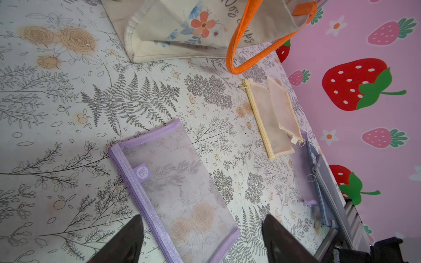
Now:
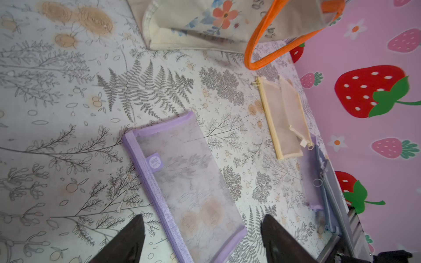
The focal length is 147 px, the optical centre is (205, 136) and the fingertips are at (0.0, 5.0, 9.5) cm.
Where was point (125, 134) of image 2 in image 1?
[112, 147]
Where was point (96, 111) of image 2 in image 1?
[81, 128]
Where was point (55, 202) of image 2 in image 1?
[43, 220]
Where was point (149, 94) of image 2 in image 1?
[135, 106]
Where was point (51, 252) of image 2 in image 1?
out of view
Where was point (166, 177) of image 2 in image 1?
[155, 186]
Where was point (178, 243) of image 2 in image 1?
[169, 250]
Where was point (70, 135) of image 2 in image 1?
[56, 153]
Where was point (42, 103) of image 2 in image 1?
[27, 124]
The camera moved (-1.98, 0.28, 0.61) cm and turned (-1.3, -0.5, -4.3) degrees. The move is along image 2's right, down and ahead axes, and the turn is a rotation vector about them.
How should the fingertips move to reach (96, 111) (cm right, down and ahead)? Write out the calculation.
In image 1: (81, 128)
Lens distortion: small
With the camera's turn undone = (81, 128) rotated by (1.3, 0.5, 4.3) degrees = (84, 116)
Disparity in x = 84 − 96 = -12 px
Pixels from centre = 84 − 205 = -121 px
Depth = (focal length × move right − pixels from centre × move ahead) / disparity = (147 × (-1.98) − (-121) × 0.61) / (-12) = (-291.06 − (-73.81)) / (-12) = -217.25 / (-12) = 18.1 cm
Right of the camera ≈ -13.5 cm
Down from the camera ≈ -2.9 cm
Offset = (right, down, depth) − fingertips = (-13.5, -2.9, 18.1) − (0.0, 5.0, 9.5) = (-13.5, -7.9, 8.6) cm
If I closed now, would that point be between the fingertips? no
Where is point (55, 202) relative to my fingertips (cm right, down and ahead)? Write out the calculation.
In image 1: (43, 220)
Lens distortion: small
With the camera's turn undone = (43, 220) rotated by (1.3, 0.5, 4.3) degrees = (42, 203)
Disparity in x = 42 − 55 = -13 px
Pixels from centre = 42 − 205 = -163 px
Depth = (focal length × move right − pixels from centre × move ahead) / disparity = (147 × (-1.98) − (-163) × 0.61) / (-13) = (-291.06 − (-99.43)) / (-13) = -191.63 / (-13) = 14.7 cm
Right of the camera ≈ -15.1 cm
Down from the camera ≈ 6.2 cm
Offset = (right, down, depth) − fingertips = (-15.1, 6.2, 14.7) − (0.0, 5.0, 9.5) = (-15.1, 1.2, 5.2) cm
If I closed now, would that point be between the fingertips? no
